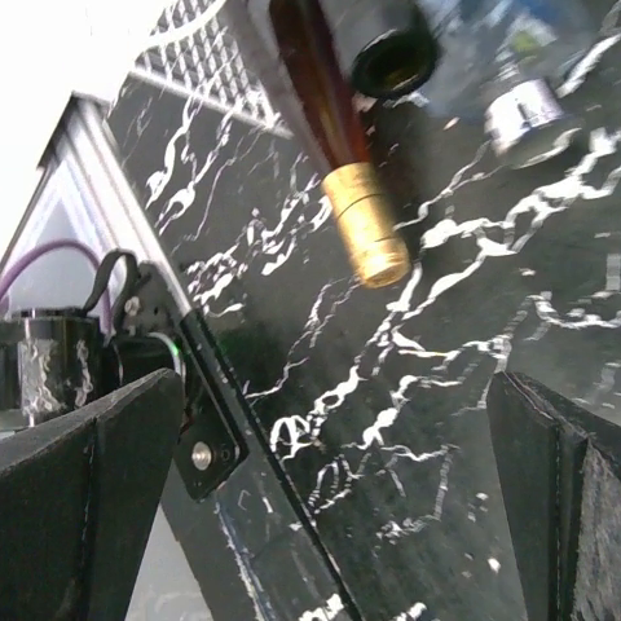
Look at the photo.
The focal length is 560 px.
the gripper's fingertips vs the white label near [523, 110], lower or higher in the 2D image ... Lower.
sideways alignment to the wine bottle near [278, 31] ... Left: 38 millimeters.
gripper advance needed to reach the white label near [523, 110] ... 130 millimeters.
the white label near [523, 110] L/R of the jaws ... Right.
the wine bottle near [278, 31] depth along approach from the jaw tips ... 245 millimeters.
